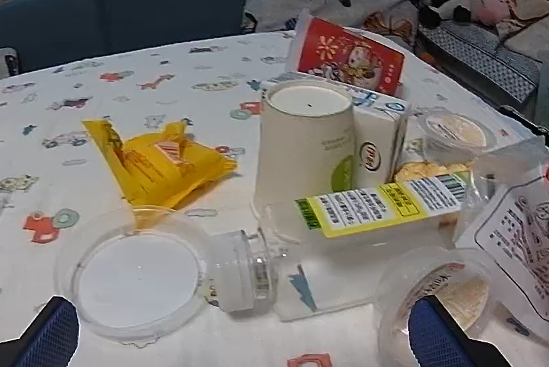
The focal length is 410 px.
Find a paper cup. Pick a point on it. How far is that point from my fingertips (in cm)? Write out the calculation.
Where the fingertips would meet: pixel (238, 292), depth ≈ 13.1 cm
Paper cup: pixel (308, 120), depth ≈ 21.6 cm
Forward = object depth - fingertip depth = 21.6 - 13.1 = 8.5 cm
Right of the fingertips ≈ 3.7 cm
Down from the fingertips ≈ -6.9 cm
Straight-line distance = √(forward² + right² + down²) = √(8.5² + 3.7² + (-6.9)²) = 11.6 cm
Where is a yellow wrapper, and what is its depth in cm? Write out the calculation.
Pixel: (157, 168)
Edge pixels: (108, 163), (235, 166)
Size in pixels = √((235 - 108)² + (166 - 163)²) = 127 px
Real size ≈ 9.5 cm
Distance from the camera = focal length · real size / size in pixels = 410 · 9.5 / 127 = 30.7 cm
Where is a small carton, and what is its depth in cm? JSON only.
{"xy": [382, 114], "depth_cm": 25.5}
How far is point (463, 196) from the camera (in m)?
0.189
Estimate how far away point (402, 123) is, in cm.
26.3
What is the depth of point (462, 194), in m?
0.203
